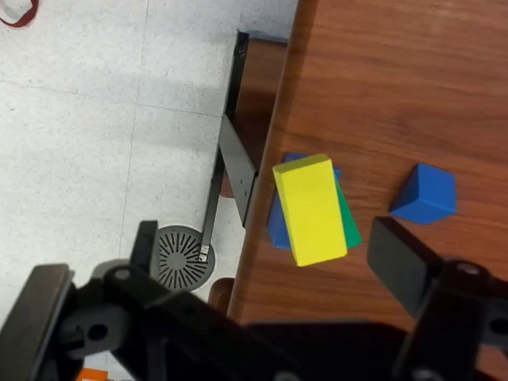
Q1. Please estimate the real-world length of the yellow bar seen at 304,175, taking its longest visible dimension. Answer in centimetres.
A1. About 5.9 cm, I think.

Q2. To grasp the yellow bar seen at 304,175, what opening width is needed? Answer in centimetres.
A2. I'd say 3.0 cm.

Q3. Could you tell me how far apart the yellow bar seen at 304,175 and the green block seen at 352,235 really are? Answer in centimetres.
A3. roughly 5.4 cm

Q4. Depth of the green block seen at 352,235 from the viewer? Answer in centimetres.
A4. That's 23.1 cm.

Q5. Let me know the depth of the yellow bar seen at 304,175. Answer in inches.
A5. Estimated at 8.2 in.

